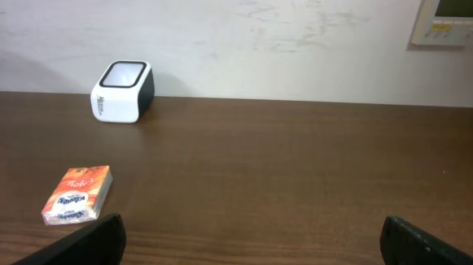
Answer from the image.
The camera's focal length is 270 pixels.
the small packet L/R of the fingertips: left
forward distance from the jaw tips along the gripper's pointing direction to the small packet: 16 centimeters
